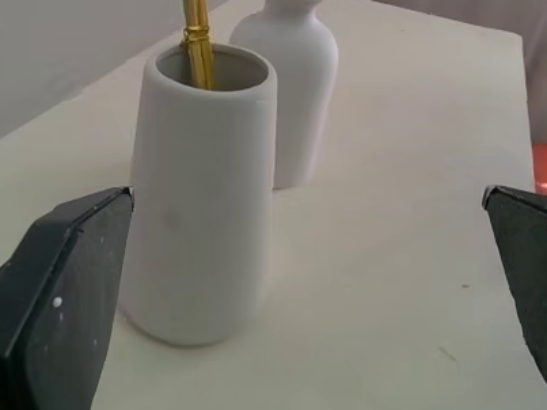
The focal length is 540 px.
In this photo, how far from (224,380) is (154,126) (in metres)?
0.128

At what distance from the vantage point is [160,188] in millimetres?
232

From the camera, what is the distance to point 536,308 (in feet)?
0.288

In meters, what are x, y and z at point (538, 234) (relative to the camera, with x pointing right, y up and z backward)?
(0.042, -0.005, -0.087)

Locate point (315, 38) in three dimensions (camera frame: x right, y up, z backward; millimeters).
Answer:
(27, 106, -335)

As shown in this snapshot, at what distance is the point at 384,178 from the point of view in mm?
420

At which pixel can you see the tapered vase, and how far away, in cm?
(201, 249), 24.1 cm

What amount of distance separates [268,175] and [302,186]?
14.8 cm

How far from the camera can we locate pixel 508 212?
96 mm

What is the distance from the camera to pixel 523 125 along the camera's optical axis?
1.766ft

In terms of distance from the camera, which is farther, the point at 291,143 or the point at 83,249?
the point at 291,143

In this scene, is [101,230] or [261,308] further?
[261,308]

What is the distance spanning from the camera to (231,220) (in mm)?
239

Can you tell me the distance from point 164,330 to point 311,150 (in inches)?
7.00

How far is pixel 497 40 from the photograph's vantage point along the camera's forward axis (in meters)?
0.770

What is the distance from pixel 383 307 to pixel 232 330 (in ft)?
0.301

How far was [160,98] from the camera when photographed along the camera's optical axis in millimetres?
213

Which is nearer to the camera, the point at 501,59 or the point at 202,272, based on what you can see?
the point at 202,272
